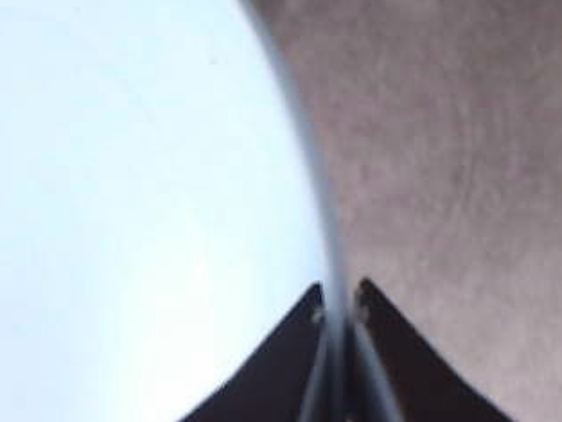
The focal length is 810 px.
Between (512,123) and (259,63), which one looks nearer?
(259,63)

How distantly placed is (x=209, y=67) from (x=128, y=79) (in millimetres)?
21

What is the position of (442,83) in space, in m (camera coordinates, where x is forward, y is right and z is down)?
(0.263, 0.054, -0.042)

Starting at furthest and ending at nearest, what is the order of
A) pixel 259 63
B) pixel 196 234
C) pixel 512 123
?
pixel 512 123, pixel 196 234, pixel 259 63

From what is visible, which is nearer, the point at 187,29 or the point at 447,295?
the point at 187,29

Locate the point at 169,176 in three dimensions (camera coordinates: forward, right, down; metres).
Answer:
(0.155, -0.021, -0.007)

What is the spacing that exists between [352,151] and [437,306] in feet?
0.196

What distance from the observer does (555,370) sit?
0.252m

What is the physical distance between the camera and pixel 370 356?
0.104m

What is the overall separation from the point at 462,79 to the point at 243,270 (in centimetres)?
14.1

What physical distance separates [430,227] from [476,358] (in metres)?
0.045

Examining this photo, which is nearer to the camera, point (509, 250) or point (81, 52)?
point (81, 52)

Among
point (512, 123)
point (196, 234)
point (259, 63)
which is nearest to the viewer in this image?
point (259, 63)

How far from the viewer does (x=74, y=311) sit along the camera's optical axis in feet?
0.559

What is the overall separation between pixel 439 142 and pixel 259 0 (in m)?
0.086

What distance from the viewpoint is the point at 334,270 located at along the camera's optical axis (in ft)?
0.392

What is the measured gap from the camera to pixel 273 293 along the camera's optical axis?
0.143 metres

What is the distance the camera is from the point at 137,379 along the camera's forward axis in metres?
0.163

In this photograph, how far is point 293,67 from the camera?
0.289 m

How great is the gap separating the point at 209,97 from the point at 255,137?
0.041 feet

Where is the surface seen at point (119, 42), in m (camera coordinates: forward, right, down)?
(0.154, -0.031, -0.032)

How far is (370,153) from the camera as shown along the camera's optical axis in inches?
10.90

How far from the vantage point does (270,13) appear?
11.48 inches
